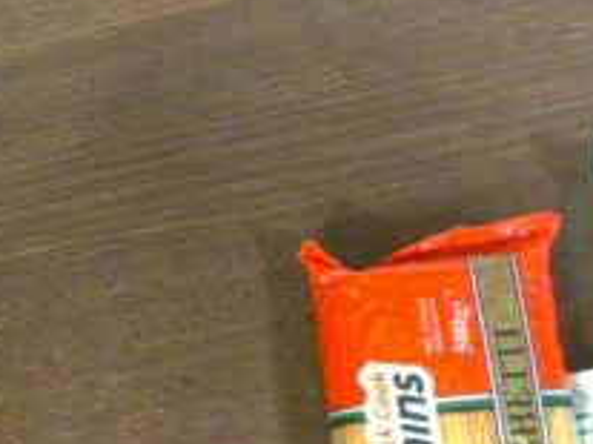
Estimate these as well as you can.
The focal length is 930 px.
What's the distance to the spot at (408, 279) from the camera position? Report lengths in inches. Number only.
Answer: 14.0
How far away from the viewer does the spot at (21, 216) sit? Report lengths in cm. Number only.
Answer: 39.9
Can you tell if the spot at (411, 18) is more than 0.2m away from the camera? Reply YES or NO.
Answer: YES.
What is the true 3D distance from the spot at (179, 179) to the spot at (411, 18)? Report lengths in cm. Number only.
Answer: 12.2
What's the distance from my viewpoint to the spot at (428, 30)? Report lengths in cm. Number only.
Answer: 43.2
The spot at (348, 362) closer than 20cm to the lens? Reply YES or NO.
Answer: NO.
